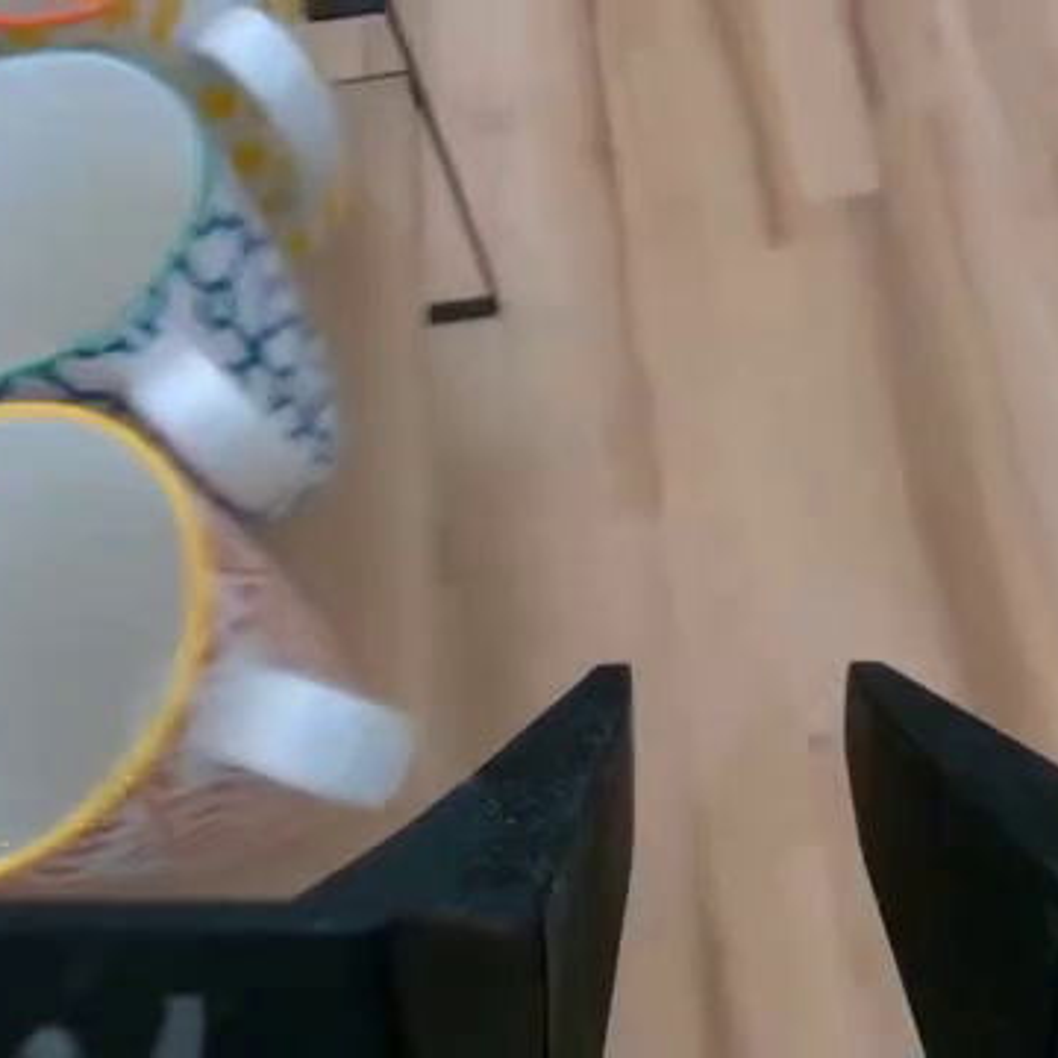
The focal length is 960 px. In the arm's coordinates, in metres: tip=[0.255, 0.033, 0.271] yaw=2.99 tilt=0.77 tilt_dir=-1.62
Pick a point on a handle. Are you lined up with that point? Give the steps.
Handle: pixel (286, 724)
Going straight down, the gripper lands at: (758, 877)
Gap right in the picture ≈ -0.078 m
Gap up in the picture ≈ 0.008 m
Picture right, in the arm's axes = (cos(yaw), sin(yaw)) = (cos(2.99), sin(2.99)) = (-0.989, 0.151)
Picture up, in the arm's axes = (-sin(yaw), cos(yaw)) = (-0.151, -0.989)
Move = gap right · picture right + gap up · picture up = -0.078 · (-0.989, 0.151) + 0.008 · (-0.151, -0.989) = (0.076, -0.020) m
Goal = tip + move = (0.255, 0.033) + (0.076, -0.020) = (0.331, 0.013) m
Length of the move = √(0.076² + (-0.020)²) = 0.079 m
Lined up (within 0.02 m)? 0.079 ≥ 0.02, so no
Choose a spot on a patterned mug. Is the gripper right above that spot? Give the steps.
Patterned mug: pixel (218, 45)
Going straight down, the gripper lands at: (758, 877)
Gap right in the picture ≈ -0.118 m
Gap up in the picture ≈ 0.166 m
Picture right, in the arm's axes = (cos(yaw), sin(yaw)) = (cos(2.99), sin(2.99)) = (-0.989, 0.151)
Picture up, in the arm's axes = (-sin(yaw), cos(yaw)) = (-0.151, -0.989)
Move = gap right · picture right + gap up · picture up = -0.118 · (-0.989, 0.151) + 0.166 · (-0.151, -0.989) = (0.092, -0.182) m
Goal = tip + move = (0.255, 0.033) + (0.092, -0.182) = (0.347, -0.149) m
Length of the move = √(0.092² + (-0.182)²) = 0.204 m
Lined up (within 0.02 m)? 0.204 ≥ 0.02, so no
